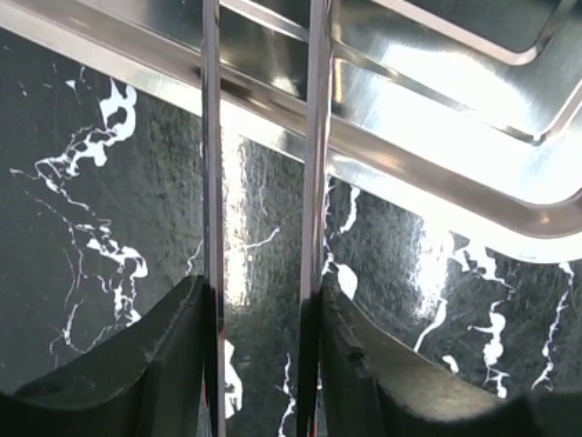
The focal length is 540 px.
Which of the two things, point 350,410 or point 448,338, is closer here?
point 350,410

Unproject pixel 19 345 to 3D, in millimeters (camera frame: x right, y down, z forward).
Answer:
(-146, 68, 281)

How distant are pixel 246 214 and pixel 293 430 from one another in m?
0.127

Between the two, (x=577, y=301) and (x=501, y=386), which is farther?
(x=501, y=386)

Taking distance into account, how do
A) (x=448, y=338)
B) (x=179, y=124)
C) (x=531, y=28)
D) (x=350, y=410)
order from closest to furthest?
(x=350, y=410) → (x=531, y=28) → (x=179, y=124) → (x=448, y=338)

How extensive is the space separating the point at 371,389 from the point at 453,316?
0.179m

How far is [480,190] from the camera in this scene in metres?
0.216

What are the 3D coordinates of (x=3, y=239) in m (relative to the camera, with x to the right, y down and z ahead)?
(-0.140, 0.010, 0.255)

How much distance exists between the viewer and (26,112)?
22.6 cm

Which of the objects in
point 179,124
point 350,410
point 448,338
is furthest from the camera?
point 448,338

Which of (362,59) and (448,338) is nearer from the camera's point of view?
(362,59)

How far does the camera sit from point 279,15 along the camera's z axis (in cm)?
20.0

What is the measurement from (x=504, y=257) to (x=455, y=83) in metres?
0.078

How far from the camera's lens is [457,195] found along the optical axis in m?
0.214

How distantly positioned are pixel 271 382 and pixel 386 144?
0.447ft

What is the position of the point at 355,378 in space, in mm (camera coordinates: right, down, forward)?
(11, 27, 90)

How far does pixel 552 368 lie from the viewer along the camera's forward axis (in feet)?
0.824

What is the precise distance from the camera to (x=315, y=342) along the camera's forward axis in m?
0.134

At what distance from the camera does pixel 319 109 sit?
0.207 meters

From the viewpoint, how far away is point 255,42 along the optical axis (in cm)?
20.4

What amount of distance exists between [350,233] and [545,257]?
78 mm

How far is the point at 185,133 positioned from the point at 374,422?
17.0 centimetres

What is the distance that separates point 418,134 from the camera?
0.212m
